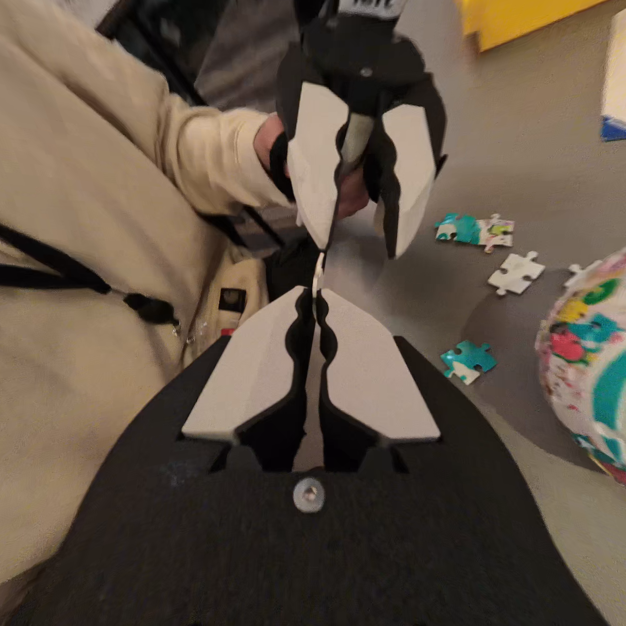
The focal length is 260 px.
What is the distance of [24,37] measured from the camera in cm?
22.8

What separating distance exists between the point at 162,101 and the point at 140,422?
0.391 m

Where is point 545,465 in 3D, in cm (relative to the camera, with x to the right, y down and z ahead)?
(15.0, 9.8, 16.9)

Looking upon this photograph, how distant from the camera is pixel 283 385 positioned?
0.247 ft

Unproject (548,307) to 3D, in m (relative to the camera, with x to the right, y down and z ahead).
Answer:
(0.175, -0.004, 0.196)

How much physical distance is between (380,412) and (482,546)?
0.030 meters

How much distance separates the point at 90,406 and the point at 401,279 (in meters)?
0.298

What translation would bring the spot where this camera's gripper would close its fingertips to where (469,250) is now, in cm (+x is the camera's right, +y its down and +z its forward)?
(14.0, -4.6, 9.1)

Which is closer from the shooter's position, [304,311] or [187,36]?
[304,311]

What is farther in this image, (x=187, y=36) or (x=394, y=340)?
(x=187, y=36)

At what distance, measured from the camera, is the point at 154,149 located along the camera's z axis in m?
0.307

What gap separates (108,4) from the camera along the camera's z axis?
0.449 meters

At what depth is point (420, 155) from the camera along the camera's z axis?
14.0 cm

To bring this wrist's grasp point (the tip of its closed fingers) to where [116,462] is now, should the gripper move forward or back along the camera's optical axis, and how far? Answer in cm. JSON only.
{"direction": "back", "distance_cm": 8.6}

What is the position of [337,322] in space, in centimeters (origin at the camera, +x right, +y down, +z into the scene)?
(1.0, 0.4, 10.1)

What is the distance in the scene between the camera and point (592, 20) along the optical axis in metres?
0.256

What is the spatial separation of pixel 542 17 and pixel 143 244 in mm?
473

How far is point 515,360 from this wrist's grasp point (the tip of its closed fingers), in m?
0.165

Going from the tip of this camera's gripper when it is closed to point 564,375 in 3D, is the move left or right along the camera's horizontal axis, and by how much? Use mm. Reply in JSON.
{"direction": "right", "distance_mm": 109}

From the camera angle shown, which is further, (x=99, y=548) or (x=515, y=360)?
(x=515, y=360)

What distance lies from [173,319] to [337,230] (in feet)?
0.700

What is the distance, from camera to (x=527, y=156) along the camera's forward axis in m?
0.240

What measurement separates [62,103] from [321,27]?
242 mm

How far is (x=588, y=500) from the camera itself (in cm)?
15.6

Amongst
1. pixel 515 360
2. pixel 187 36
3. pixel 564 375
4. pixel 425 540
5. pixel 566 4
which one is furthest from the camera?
pixel 187 36

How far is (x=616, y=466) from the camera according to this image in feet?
0.345

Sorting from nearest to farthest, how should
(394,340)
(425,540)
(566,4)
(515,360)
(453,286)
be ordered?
(425,540), (394,340), (515,360), (453,286), (566,4)
